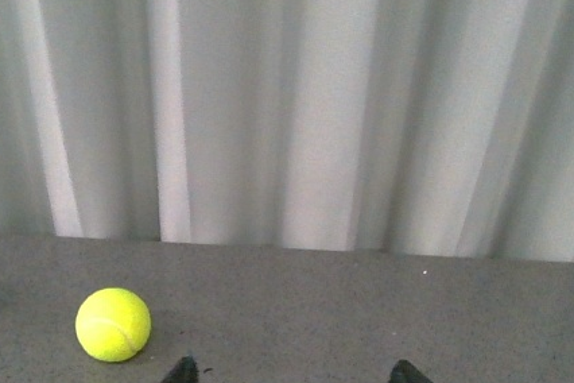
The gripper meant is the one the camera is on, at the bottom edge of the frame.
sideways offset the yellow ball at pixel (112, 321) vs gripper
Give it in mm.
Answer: Left 122 mm.
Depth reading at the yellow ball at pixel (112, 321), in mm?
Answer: 473 mm.
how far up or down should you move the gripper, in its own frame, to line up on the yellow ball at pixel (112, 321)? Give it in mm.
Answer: Down 219 mm.
